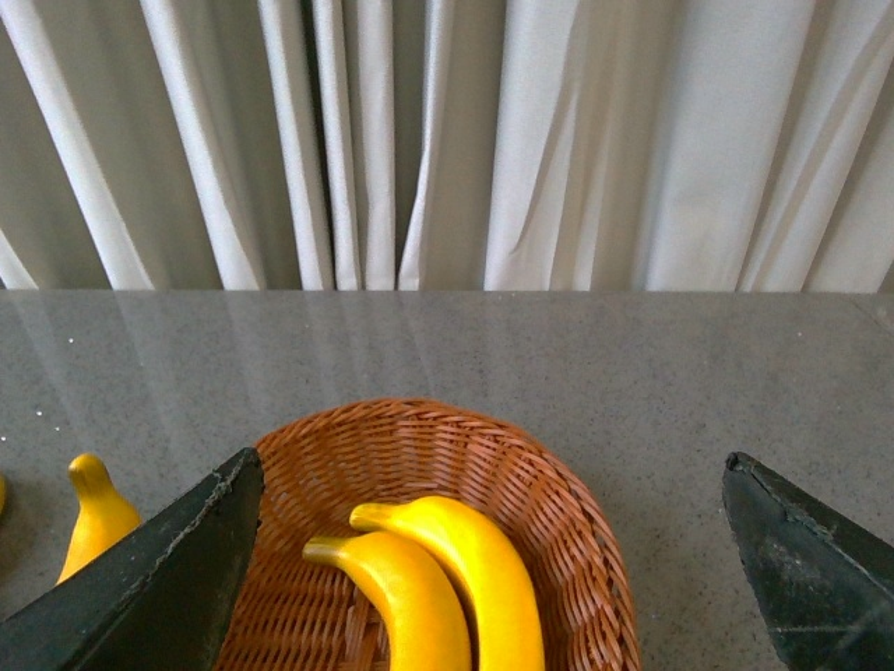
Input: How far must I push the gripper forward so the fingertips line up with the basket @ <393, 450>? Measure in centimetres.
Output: 21.4 centimetres
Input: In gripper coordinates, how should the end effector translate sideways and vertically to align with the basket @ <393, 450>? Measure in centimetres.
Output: Left 4.6 centimetres, then down 18.3 centimetres
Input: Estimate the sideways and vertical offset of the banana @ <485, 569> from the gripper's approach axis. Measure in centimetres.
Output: Right 1.1 centimetres, then down 17.3 centimetres
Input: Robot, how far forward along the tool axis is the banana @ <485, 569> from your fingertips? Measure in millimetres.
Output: 112 millimetres
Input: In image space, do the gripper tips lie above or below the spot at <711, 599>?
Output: Above
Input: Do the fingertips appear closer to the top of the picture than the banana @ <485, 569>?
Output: Yes
